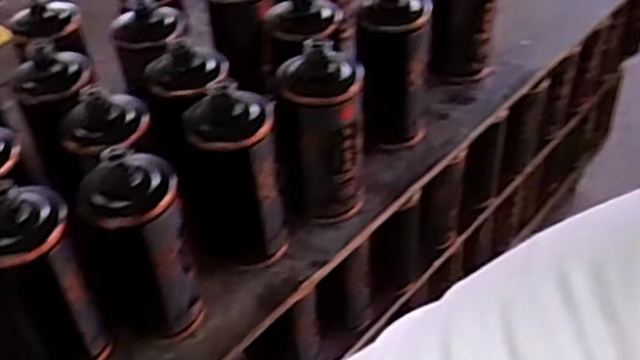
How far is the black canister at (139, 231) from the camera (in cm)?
62.0
